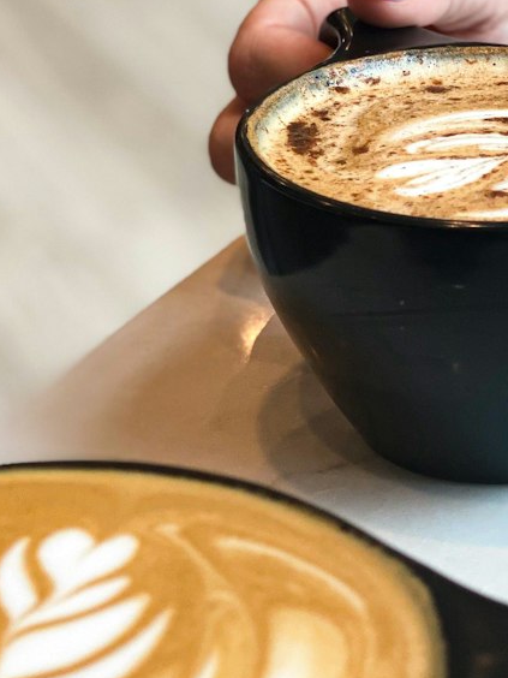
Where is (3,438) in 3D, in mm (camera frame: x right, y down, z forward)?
(-64, 25, 447)

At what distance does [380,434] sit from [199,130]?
4.95 ft

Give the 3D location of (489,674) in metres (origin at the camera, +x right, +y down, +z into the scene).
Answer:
(0.03, 0.05, 0.25)

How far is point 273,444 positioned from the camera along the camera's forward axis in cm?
43

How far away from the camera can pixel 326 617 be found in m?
0.27

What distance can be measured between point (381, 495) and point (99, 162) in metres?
1.44

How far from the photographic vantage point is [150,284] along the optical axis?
1.58 m

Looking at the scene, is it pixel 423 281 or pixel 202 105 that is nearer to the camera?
pixel 423 281

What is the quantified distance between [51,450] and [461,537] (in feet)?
0.35

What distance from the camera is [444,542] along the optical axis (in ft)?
1.29

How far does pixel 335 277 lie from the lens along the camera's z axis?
37 centimetres

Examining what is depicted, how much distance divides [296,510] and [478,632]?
4cm

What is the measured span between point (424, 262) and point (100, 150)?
4.99ft

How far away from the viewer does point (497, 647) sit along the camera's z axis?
0.25m

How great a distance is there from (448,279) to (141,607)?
11 centimetres

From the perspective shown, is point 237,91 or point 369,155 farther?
point 237,91

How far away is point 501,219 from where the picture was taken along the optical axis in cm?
36

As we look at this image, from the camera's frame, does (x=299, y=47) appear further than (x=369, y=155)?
Yes

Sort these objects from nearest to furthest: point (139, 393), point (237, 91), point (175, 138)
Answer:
1. point (139, 393)
2. point (237, 91)
3. point (175, 138)

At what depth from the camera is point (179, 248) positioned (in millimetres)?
1639

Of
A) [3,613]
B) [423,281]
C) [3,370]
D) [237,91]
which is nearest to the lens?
[3,613]

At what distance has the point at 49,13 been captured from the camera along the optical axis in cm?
225

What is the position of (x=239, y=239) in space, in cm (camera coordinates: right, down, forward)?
(0, -3, 55)
